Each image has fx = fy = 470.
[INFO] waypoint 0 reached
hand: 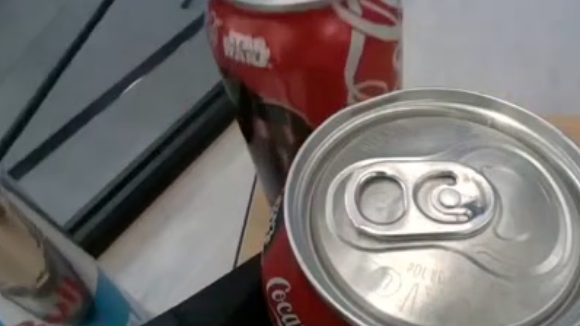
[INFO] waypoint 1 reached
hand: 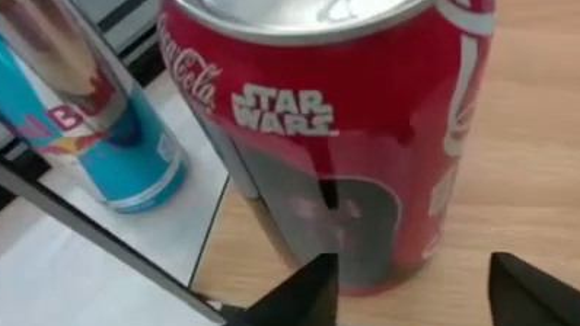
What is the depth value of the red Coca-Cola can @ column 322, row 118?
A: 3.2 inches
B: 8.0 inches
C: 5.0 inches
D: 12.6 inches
A
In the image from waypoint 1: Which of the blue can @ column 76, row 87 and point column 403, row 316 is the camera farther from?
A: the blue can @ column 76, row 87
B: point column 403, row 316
A
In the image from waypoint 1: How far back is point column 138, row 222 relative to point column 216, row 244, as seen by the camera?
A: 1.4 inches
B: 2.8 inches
B
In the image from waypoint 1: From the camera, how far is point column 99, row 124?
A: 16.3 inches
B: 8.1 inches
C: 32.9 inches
B
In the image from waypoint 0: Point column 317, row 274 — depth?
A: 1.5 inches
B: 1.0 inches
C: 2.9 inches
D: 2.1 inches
C
